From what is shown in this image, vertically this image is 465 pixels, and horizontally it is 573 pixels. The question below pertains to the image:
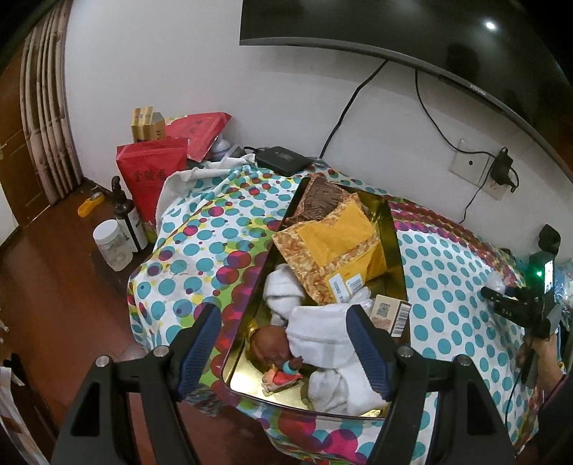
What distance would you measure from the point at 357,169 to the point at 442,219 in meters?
0.247

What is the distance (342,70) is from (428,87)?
192 mm

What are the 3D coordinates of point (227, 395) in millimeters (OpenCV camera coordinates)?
(-53, 143, 172)

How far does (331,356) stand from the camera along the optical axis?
149mm

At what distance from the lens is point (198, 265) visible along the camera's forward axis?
0.279 meters

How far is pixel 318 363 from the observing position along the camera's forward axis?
14.9 centimetres

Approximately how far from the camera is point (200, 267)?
0.908 feet

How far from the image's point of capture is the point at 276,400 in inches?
6.71

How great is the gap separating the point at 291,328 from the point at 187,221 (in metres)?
0.262

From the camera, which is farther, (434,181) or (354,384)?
(434,181)

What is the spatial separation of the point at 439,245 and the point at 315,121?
0.396 meters

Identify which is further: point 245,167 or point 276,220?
point 245,167

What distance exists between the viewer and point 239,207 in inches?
14.85

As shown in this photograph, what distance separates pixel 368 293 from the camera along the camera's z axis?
0.214 m

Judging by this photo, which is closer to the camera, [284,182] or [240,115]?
[284,182]

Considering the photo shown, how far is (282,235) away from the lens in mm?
215

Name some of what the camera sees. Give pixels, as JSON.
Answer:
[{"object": "dark flat screen", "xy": [412, 32]}]

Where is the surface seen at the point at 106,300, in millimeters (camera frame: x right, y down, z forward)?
(-920, 282, 845)
